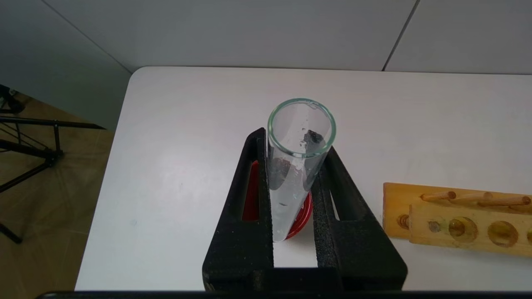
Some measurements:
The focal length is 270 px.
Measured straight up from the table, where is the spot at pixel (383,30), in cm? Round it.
Its height is 9 cm.
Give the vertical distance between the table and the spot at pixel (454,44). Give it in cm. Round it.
Its height is 6 cm.
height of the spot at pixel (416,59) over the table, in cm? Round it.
It's 3 cm up.
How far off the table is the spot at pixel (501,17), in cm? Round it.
Its height is 11 cm.
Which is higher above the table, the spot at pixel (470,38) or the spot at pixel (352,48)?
The spot at pixel (470,38) is higher.
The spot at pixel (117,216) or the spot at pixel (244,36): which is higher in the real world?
It's the spot at pixel (244,36).
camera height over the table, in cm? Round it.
It's 36 cm up.
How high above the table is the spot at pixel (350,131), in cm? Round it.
It's 0 cm up.
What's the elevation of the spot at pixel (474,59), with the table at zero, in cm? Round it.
It's 4 cm up.
